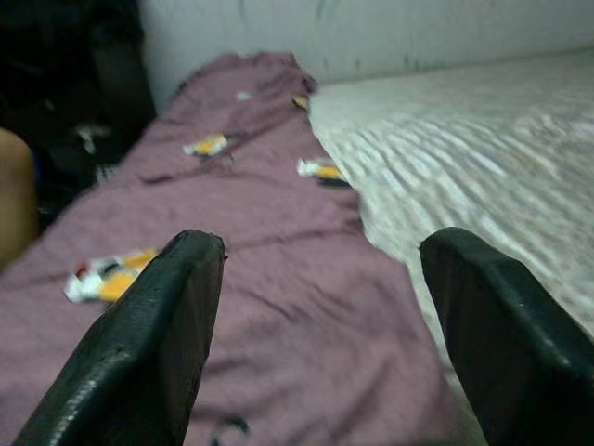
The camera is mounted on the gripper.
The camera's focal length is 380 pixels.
- the camera and the spot at pixel (453, 203) less than 20 cm apart?
- No
- distance from camera to the spot at pixel (179, 205), in cm?
- Estimated at 52.0 cm.
- Would you say the spot at pixel (156, 309) or the spot at pixel (307, 158) is farther from the camera?
- The spot at pixel (307, 158) is further.
- Which is the closer of the two, the spot at pixel (487, 141) or the spot at pixel (564, 103)?
- Going with the spot at pixel (487, 141).
- Can you tell how far the spot at pixel (199, 335) is from the camera, in cm?
- Looks like 8.0 cm.
- The spot at pixel (487, 141) and the spot at pixel (179, 205): distance, in cm?
- Straight line: 51.7 cm.
